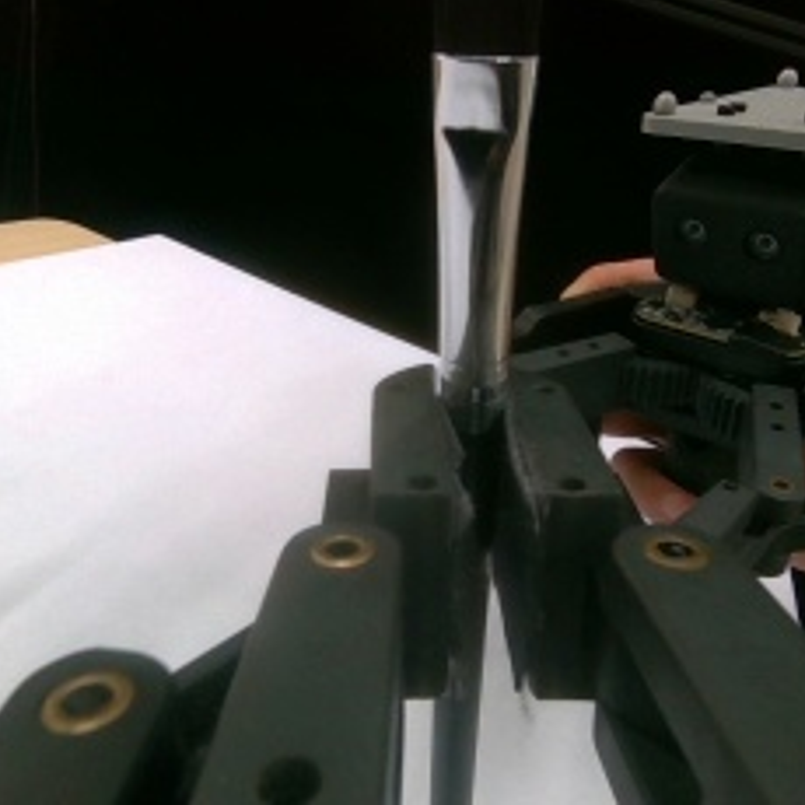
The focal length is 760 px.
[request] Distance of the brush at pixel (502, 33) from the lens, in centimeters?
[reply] 7.1 centimeters
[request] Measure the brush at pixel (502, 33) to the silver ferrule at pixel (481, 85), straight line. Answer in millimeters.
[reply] 5 millimeters
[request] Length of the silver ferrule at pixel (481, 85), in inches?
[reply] 1.6 inches
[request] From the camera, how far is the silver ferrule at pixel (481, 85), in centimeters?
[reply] 7.3 centimeters
